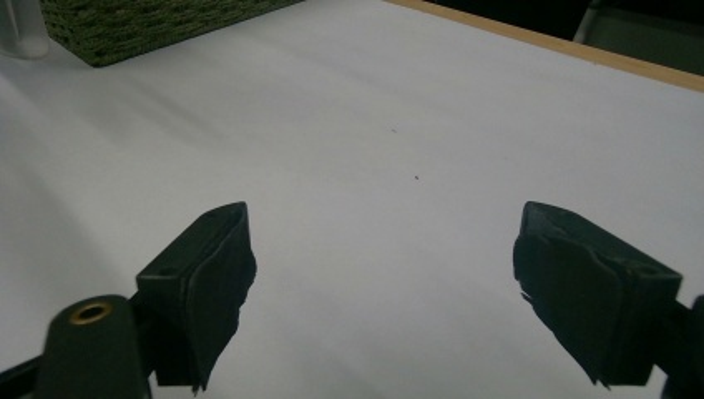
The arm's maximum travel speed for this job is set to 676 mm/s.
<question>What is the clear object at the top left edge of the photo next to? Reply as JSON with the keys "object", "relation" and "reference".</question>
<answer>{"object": "clear object", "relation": "next to", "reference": "green basket"}</answer>
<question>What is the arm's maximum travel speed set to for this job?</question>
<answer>The arm's maximum travel speed is set to 676 mm/s.</answer>
<question>Need to know the nearer one: the basket at (150, 25) or point (625, 133).</question>
<answer>Point (625, 133) is closer.</answer>
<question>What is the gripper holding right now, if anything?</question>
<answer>The gripper isn't holding anything; its jaws are open and empty.</answer>
<question>Please identify which of point (203, 368) and point (422, 288) is nearest the camera.</question>
<answer>Going with point (203, 368).</answer>
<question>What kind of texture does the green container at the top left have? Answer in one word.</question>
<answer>Woven</answer>
<question>Check: point (170, 316) nearer than 1 inch to camera? Reply YES or NO.</question>
<answer>NO</answer>
<question>how far away is point (263, 344) from the camera in this shot
In inches, please.</question>
<answer>I'd say 6.0 inches.</answer>
